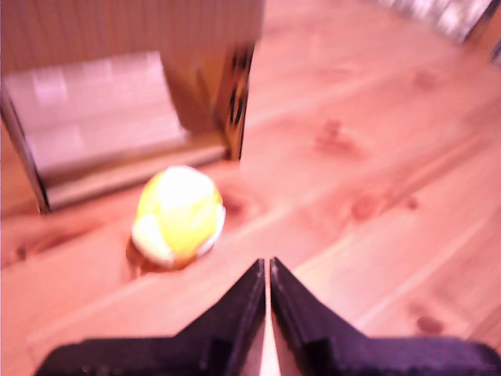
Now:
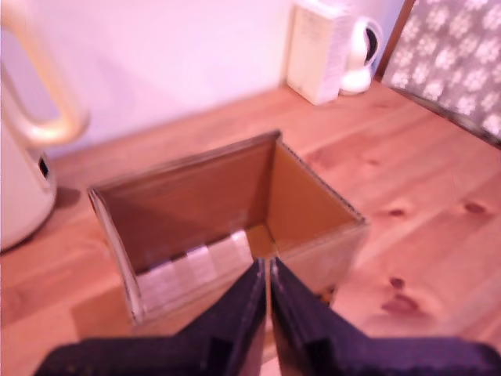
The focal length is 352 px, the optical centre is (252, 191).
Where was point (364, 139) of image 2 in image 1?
[321, 18]
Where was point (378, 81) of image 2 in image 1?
out of view
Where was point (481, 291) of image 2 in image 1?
[427, 139]
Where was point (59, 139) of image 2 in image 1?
out of view
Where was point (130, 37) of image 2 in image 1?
out of view
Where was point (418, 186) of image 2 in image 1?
[373, 57]
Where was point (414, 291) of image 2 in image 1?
[355, 134]
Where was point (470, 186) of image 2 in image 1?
[427, 63]
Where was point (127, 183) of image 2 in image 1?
out of view
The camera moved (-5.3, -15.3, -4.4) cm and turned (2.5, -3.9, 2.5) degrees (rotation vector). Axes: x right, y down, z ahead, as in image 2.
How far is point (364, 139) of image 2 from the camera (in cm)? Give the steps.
Same point in image 1: (321, 18)
Lens distortion: small
With the camera's turn undone = (321, 18) rotated by (-2.5, 3.9, -2.5) degrees = (337, 31)
Disparity in y = 31 - 139 = -108 px
Pixels from centre = 31 - 191 = -160 px
Depth = (focal length · move down - pixels from centre · move ahead) / disparity = (352 · (-15.3) - (-160) · (-4.4)) / (-108) = (-5385.6 - 704) / (-108) = -6089.6 / (-108) = 56.4 cm
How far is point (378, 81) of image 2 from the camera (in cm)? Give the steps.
Same point in image 1: out of view, so can't triangulate
Estimated depth ≈ 71.2 cm
